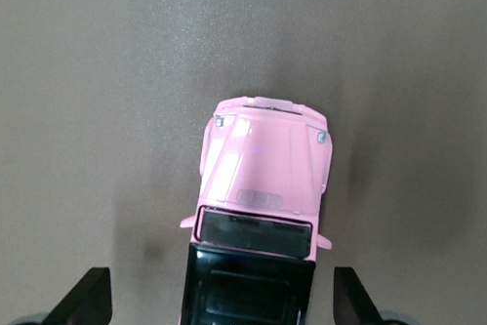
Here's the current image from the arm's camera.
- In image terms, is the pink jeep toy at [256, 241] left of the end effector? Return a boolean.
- false
